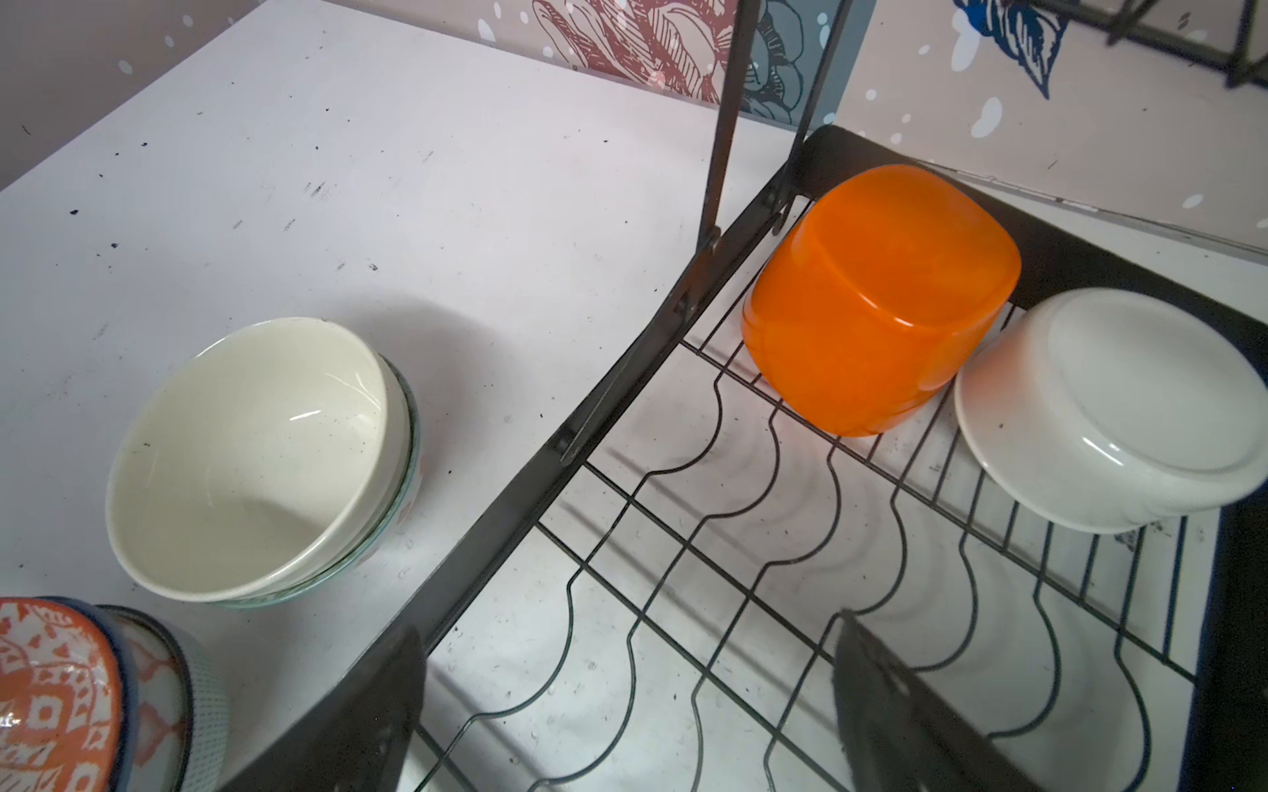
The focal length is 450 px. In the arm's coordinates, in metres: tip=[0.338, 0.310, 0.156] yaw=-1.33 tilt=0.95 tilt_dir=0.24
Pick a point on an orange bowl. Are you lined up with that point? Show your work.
Orange bowl: pixel (878, 296)
Spot straight below the gripper: (626, 641)
Gap right in the picture ≈ 0.104 m
Gap up in the picture ≈ 0.119 m
Picture right, in the arm's axes = (cos(yaw), sin(yaw)) = (cos(-1.33), sin(-1.33)) = (0.238, -0.971)
Picture up, in the arm's axes = (-sin(yaw), cos(yaw)) = (0.971, 0.238)
Move = gap right * picture right + gap up * picture up = 0.104 * (0.238, -0.971) + 0.119 * (0.971, 0.238) = (0.140, -0.073) m
New position = tip + move = (0.338, 0.310) + (0.140, -0.073) = (0.478, 0.237) m
Length of the move = sqrt(0.140^2 + (-0.073)^2) = 0.158 m
Lined up (within 0.02 m)? 0.158 >= 0.02, so no
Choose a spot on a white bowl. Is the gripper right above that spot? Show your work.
White bowl: pixel (1127, 411)
Spot straight below the gripper: (626, 641)
Gap right in the picture ≈ 0.214 m
Gap up in the picture ≈ 0.080 m
Picture right, in the arm's axes = (cos(yaw), sin(yaw)) = (cos(-1.33), sin(-1.33)) = (0.238, -0.971)
Picture up, in the arm's axes = (-sin(yaw), cos(yaw)) = (0.971, 0.238)
Move = gap right * picture right + gap up * picture up = 0.214 * (0.238, -0.971) + 0.080 * (0.971, 0.238) = (0.129, -0.189) m
New position = tip + move = (0.338, 0.310) + (0.129, -0.189) = (0.467, 0.121) m
Length of the move = sqrt(0.129^2 + (-0.189)^2) = 0.229 m
Lined up (within 0.02 m)? 0.229 >= 0.02, so no
